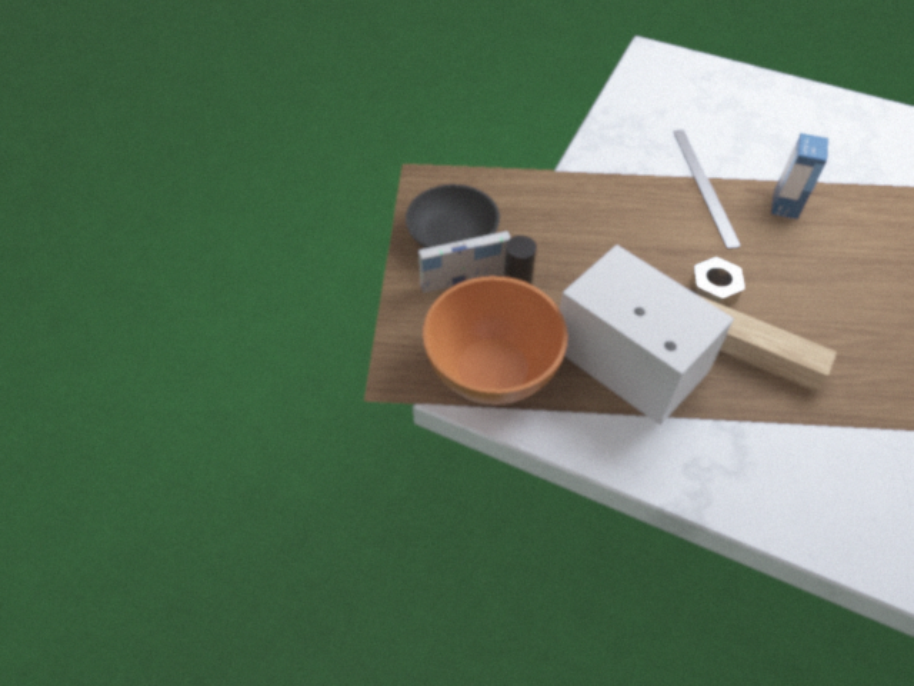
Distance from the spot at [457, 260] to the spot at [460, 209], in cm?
9.5
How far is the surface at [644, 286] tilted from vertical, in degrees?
90
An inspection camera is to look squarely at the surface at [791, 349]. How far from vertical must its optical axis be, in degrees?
0
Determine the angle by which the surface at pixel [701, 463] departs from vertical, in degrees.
90
